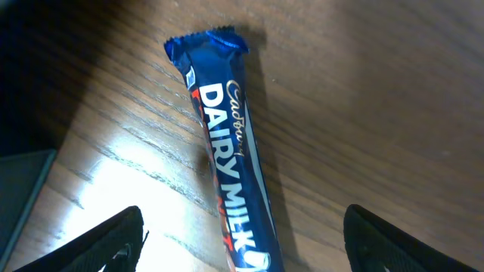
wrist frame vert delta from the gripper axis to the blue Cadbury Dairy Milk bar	up by 5.9 cm
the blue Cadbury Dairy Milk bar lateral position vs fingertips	left by 1.4 cm
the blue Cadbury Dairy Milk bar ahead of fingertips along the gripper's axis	3.8 cm
